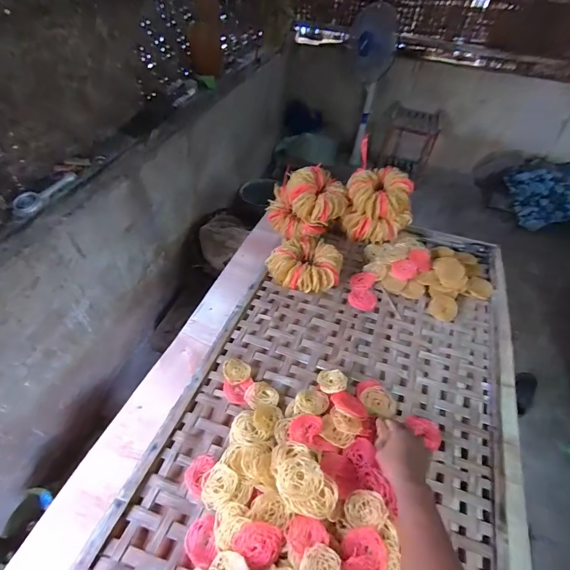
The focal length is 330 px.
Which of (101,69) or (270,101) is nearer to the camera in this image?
(101,69)

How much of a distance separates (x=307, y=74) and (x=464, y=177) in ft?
4.24

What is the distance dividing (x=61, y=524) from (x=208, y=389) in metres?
0.31

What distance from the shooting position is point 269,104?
203.0 cm

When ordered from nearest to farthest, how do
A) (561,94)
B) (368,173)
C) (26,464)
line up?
(368,173) → (26,464) → (561,94)

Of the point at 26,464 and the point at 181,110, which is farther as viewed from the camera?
the point at 181,110

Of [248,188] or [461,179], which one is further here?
[461,179]

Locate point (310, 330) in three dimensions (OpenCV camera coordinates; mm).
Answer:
(61, 109, 810)

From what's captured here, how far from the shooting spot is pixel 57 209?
3.192 feet

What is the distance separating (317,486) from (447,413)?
327 mm

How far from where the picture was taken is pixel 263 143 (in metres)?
2.13

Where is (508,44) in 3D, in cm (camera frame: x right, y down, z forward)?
(128.0, -137.9, 191.9)

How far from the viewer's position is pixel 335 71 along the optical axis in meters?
2.23

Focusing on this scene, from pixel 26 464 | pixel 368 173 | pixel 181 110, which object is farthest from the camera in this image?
pixel 181 110

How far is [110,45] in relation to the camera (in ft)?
3.45

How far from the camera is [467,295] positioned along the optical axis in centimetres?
88.9

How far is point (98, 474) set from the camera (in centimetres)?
60.0

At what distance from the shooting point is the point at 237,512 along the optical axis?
21.10 inches

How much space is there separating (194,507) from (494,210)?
7.966ft

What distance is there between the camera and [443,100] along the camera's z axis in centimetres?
216.8

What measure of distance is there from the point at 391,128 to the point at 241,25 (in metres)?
1.17

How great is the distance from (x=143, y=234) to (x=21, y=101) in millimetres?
541

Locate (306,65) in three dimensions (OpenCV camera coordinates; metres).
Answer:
(0.145, -1.468, 2.235)
